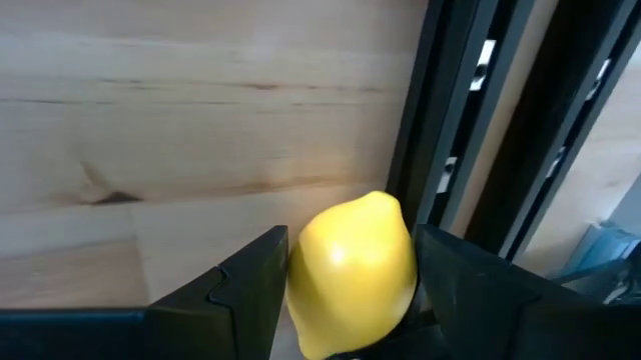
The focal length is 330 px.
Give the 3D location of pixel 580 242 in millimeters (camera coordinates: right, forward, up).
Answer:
(173, 218, -42)

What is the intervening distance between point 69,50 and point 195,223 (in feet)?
0.19

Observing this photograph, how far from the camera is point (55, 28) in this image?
0.224 feet

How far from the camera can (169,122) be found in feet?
0.29

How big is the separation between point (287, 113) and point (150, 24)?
0.134 feet

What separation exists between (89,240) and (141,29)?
65 mm

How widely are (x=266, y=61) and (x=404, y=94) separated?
0.154 ft

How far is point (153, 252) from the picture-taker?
10.7cm

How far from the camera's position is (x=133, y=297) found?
0.11 m

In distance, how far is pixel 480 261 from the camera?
0.08 m

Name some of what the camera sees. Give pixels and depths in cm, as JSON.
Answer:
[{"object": "yellow toy lemon", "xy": [353, 262], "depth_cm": 10.0}]

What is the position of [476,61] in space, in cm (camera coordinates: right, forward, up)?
(4.1, 8.9, 3.3)

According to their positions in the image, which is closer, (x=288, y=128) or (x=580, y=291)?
(x=288, y=128)

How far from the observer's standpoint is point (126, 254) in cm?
10.4

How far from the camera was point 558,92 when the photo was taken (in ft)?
0.38

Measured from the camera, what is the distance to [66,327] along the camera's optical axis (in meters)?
0.03

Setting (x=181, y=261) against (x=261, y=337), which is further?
(x=181, y=261)

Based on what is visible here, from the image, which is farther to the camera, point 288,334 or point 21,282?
point 288,334
